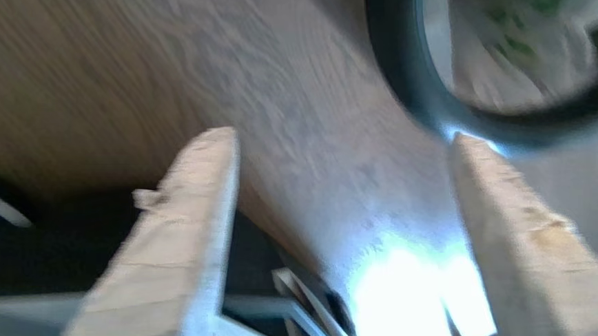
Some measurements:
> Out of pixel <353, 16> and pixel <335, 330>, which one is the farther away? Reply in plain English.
I think pixel <335, 330>.
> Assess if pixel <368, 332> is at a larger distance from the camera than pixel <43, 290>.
Yes
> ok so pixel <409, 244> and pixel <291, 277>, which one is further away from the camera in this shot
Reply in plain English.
Farther: pixel <409, 244>
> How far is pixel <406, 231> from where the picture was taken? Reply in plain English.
772 mm or so.
